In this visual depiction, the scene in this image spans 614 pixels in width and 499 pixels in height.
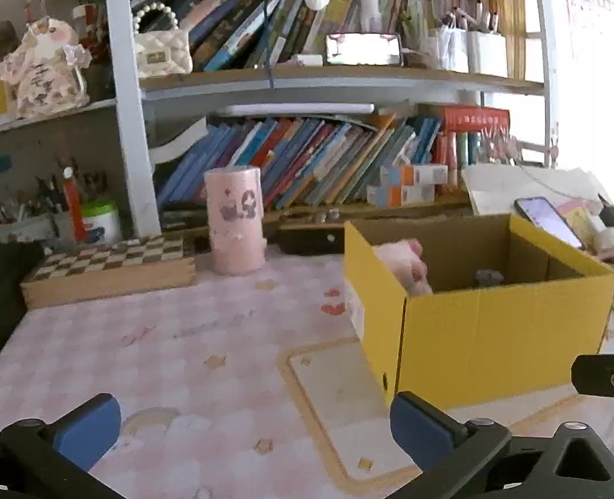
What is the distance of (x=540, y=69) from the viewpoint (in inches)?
35.42

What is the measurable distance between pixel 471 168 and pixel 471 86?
0.214 metres

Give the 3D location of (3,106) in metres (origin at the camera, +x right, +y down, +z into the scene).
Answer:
(-0.558, -0.289, 0.634)

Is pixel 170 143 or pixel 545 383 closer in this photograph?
pixel 545 383

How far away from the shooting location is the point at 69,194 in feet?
2.272

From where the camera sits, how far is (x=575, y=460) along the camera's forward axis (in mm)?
74

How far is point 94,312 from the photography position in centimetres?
55.9

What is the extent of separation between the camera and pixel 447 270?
538mm

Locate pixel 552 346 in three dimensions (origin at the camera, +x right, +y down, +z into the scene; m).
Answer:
(0.229, 0.082, 0.344)

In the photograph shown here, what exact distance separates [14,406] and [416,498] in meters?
0.451

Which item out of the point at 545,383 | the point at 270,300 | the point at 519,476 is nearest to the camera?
the point at 519,476

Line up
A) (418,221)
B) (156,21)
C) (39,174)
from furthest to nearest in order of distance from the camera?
(39,174) → (156,21) → (418,221)

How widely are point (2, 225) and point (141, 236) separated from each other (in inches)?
14.54

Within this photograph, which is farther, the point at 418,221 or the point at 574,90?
the point at 574,90

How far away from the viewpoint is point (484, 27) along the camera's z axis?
81.1 cm

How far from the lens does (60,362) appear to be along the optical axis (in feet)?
1.435

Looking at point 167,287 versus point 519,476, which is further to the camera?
point 167,287

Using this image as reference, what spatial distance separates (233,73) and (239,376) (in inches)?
21.24

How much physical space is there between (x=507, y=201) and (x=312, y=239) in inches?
15.23

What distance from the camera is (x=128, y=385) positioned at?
39.9 cm

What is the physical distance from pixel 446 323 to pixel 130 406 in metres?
0.297

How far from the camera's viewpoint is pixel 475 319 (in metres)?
0.316

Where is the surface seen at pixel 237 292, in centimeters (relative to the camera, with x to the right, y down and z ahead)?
(-9.9, 6.1, 60.5)
